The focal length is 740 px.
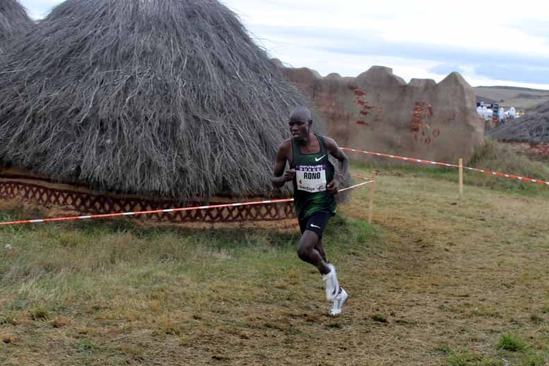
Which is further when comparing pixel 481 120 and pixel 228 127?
pixel 481 120

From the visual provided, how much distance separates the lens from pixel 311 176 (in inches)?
222

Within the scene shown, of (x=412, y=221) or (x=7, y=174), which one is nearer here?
(x=7, y=174)

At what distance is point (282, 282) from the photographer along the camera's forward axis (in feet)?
21.2

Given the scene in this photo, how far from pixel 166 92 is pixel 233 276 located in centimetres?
245

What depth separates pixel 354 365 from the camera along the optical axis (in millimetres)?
4576

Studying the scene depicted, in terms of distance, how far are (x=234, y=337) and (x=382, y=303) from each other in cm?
161

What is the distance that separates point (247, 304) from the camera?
227 inches

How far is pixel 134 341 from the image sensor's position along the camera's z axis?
4.70m

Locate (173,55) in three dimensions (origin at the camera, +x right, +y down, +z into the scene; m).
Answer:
(-1.13, -1.42, 8.24)

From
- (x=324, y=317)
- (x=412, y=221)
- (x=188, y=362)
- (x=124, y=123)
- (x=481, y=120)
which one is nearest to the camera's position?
(x=188, y=362)

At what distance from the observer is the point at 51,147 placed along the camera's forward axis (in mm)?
7594

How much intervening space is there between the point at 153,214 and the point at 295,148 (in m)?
2.56

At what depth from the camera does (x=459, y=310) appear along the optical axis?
5.99 metres

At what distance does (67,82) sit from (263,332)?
13.7 feet

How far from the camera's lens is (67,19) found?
8.83 m

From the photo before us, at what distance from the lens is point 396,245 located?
28.3ft

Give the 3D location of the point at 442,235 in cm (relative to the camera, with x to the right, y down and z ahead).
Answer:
(211, 67, 937)

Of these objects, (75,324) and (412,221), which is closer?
(75,324)

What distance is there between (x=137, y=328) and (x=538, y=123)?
21.9 m

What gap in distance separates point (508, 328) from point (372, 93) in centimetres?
1209

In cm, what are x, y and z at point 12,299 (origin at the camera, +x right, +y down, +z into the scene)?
(-186, 83, 519)

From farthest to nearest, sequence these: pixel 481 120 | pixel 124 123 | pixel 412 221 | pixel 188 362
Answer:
1. pixel 481 120
2. pixel 412 221
3. pixel 124 123
4. pixel 188 362
